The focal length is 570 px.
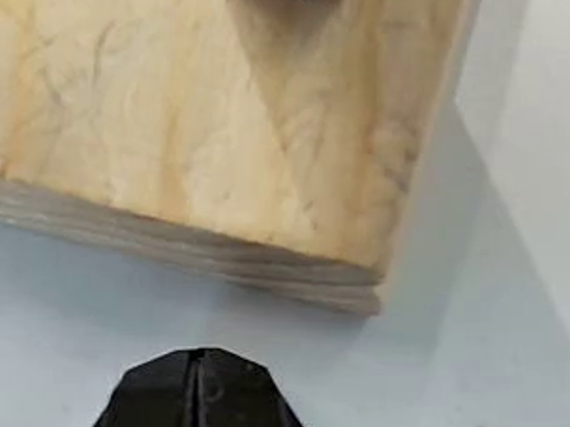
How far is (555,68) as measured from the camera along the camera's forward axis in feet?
0.363

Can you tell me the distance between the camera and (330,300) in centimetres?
9.1

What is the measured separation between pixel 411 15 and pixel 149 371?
6.1 centimetres

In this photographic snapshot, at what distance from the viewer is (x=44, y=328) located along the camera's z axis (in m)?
0.095

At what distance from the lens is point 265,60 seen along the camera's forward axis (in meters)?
0.083

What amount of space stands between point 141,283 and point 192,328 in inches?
0.49

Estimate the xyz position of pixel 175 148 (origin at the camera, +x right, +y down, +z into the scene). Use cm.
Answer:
(-1.6, -0.9, 8.2)

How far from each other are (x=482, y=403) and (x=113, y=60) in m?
0.075

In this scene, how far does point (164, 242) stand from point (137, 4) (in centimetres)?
3.4

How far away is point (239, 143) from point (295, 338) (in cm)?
3.3

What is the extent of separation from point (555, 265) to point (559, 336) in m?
0.011

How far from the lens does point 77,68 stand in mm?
85

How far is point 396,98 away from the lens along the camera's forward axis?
0.276 feet

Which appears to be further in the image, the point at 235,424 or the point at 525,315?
the point at 525,315

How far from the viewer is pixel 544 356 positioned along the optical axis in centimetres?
9.1

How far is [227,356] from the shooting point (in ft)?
0.298

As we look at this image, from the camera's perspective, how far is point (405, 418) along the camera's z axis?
0.290 feet

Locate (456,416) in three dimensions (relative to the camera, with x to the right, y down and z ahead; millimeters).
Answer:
(26, 31, 88)

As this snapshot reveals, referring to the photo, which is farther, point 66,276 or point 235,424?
point 66,276

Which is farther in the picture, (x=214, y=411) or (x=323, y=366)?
(x=323, y=366)

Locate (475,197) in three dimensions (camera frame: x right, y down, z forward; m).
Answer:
(0.030, -0.002, 0.102)
